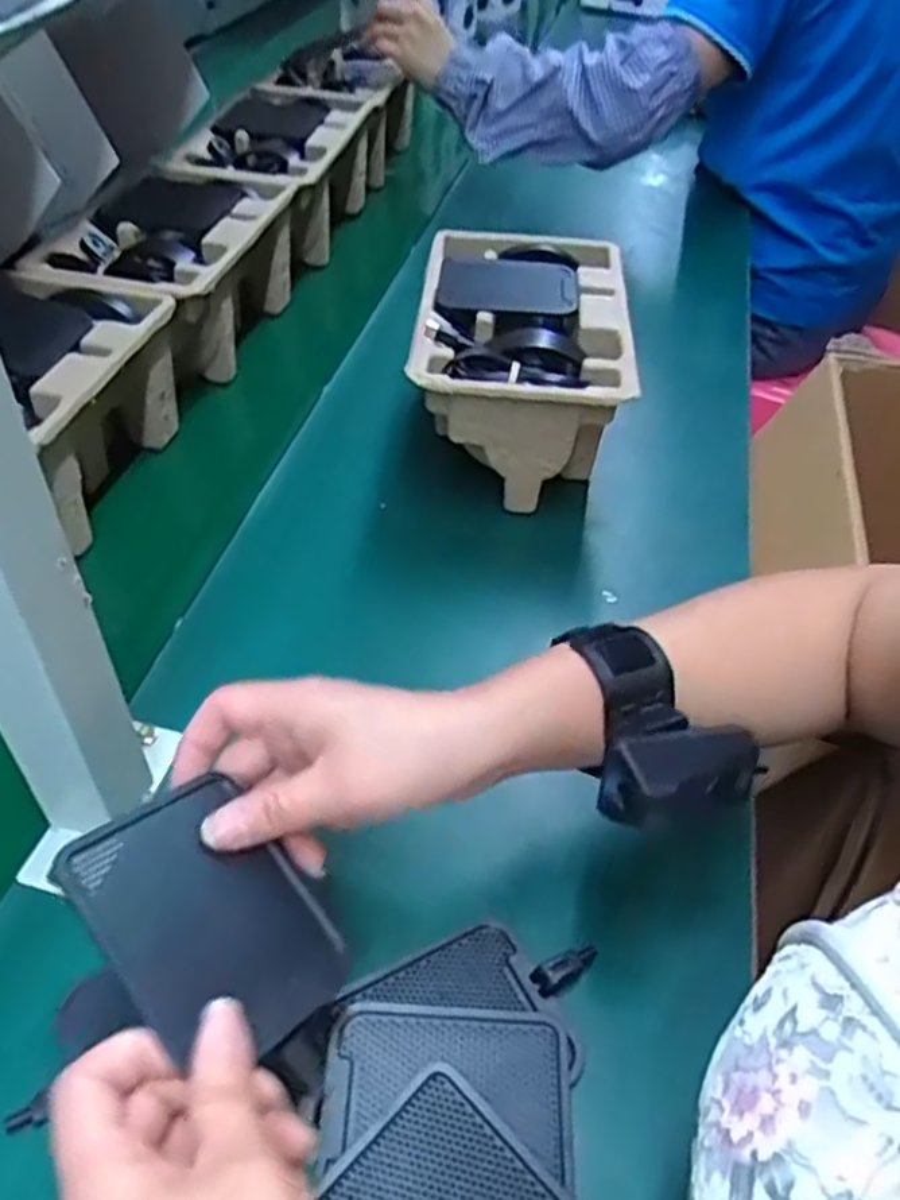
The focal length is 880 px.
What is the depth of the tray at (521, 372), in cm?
64.6
